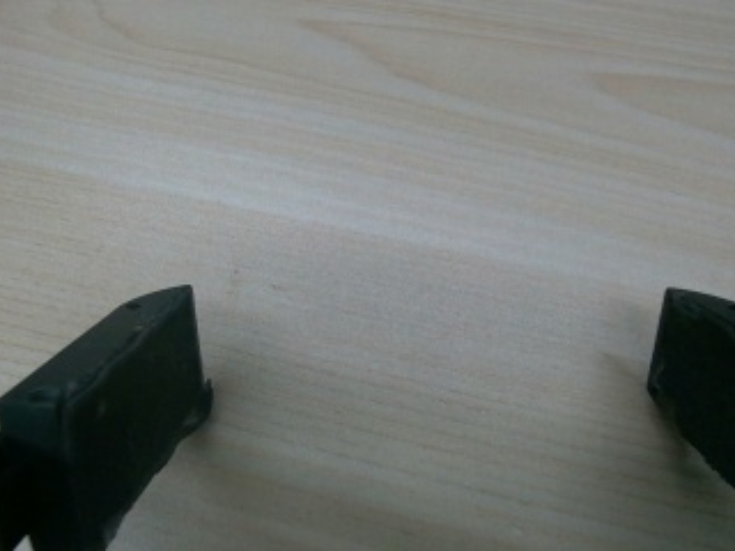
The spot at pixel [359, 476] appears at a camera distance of 9.5cm.
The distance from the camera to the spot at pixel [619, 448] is 9.6cm.
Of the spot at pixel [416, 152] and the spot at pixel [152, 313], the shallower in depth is the spot at pixel [152, 313].
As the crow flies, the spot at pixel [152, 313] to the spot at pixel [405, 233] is 6.4cm.
